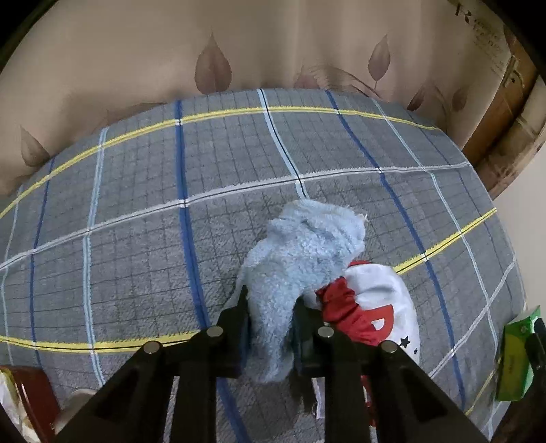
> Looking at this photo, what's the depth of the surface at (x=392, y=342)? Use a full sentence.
The distance from the camera to the surface at (x=392, y=342) comes out to 2.6 inches.
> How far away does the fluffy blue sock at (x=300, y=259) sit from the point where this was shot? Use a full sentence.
From the look of it, the fluffy blue sock at (x=300, y=259) is 4.2 inches from the camera.
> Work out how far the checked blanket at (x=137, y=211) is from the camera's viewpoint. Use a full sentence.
The estimated depth of the checked blanket at (x=137, y=211) from the camera is 6.2 inches.
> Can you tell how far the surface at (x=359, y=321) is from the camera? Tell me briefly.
The surface at (x=359, y=321) sits 4.4 inches from the camera.
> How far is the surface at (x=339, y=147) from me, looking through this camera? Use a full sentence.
The range from the camera to the surface at (x=339, y=147) is 8.4 inches.
